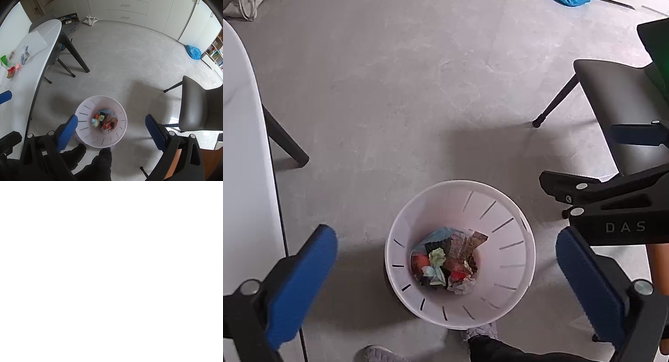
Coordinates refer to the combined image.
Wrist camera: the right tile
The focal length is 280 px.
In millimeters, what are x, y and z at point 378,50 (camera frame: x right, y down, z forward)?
(-339, -639, 1226)

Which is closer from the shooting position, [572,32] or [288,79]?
[288,79]

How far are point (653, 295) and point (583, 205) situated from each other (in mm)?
75

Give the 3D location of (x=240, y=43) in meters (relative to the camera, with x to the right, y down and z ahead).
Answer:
(-0.293, -0.186, 0.273)

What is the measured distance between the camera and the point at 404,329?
83.1 centimetres

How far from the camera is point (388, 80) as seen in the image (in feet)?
3.828

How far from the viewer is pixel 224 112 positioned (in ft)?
0.771

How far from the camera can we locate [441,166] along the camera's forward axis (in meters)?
1.054

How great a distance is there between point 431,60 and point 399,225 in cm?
101.0

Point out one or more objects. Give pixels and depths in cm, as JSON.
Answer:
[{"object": "white slotted trash bin", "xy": [496, 215], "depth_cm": 52.3}]

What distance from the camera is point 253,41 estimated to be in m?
1.187

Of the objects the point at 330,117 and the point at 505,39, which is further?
the point at 505,39

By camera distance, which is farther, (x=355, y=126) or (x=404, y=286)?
(x=355, y=126)

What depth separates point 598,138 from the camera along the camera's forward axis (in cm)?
119.7

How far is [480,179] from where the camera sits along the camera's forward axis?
3.454 feet

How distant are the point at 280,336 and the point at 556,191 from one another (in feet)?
0.557

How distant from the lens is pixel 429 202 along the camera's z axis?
50.8cm
